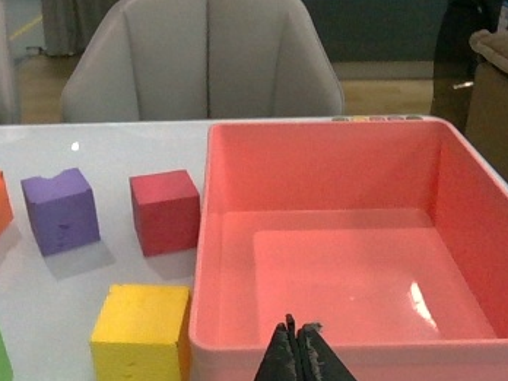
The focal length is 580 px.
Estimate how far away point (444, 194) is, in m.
0.581
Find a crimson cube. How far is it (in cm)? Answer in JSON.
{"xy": [164, 199], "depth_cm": 54.6}
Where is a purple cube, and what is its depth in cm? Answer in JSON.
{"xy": [60, 202], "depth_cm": 55.3}
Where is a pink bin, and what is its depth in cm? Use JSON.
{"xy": [375, 231], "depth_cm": 59.9}
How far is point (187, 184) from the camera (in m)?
0.569
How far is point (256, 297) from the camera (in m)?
0.516
